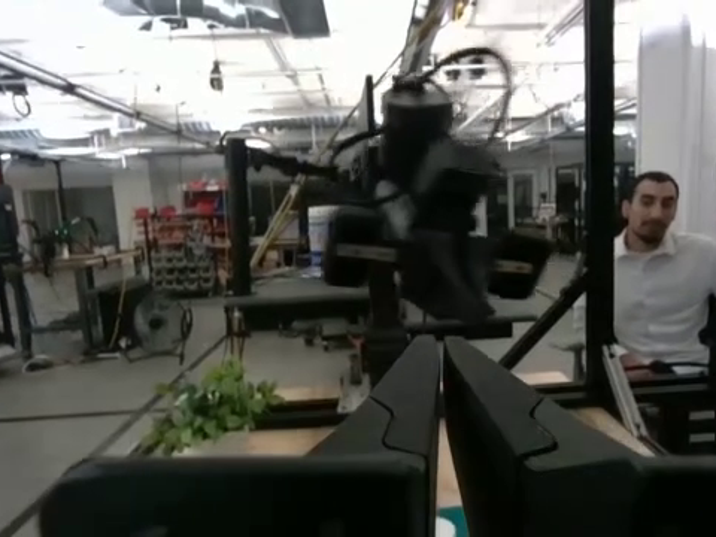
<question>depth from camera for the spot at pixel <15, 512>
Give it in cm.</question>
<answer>around 191.3 cm</answer>
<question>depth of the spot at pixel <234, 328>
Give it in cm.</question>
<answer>around 117.8 cm</answer>
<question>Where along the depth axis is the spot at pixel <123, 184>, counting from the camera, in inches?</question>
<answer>around 186.4 in</answer>
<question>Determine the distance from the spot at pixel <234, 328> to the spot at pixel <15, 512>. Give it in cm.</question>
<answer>around 146.8 cm</answer>
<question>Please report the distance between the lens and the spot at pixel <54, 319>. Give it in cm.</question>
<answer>around 379.9 cm</answer>
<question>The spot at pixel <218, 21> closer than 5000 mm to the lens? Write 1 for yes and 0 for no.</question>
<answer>1</answer>
